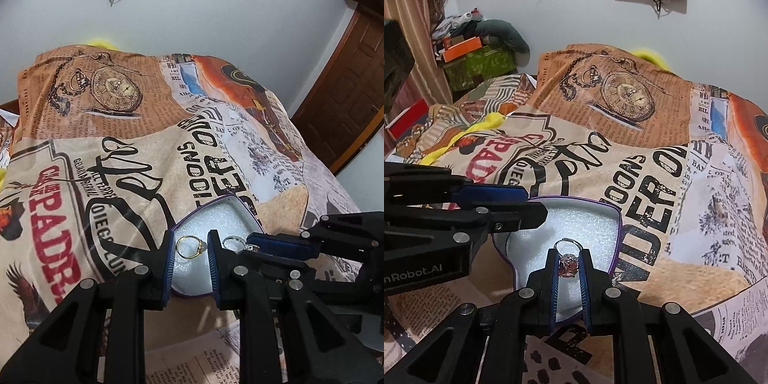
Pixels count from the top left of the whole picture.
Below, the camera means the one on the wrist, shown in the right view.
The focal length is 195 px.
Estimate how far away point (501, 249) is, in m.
0.141
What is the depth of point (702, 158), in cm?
20.6
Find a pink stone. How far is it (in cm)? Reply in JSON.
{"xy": [568, 265], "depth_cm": 12.7}
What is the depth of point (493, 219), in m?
0.099
